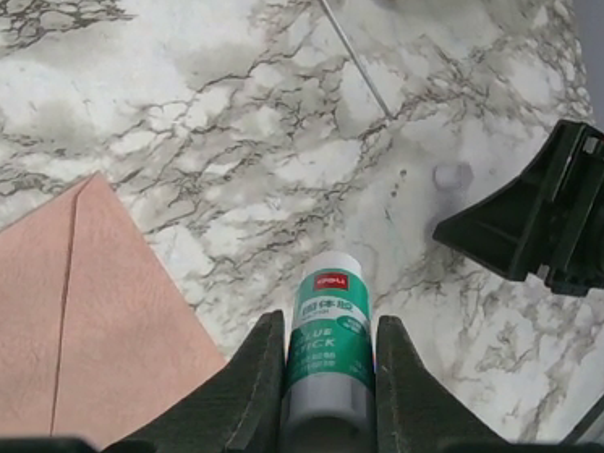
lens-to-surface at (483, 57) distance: 53.6 centimeters
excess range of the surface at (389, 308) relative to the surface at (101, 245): 12.7 centimeters
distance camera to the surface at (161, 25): 32.4 centimeters
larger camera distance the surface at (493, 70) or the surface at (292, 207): the surface at (493, 70)
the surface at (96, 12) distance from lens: 30.1 centimeters
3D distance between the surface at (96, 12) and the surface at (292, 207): 14.0 centimeters
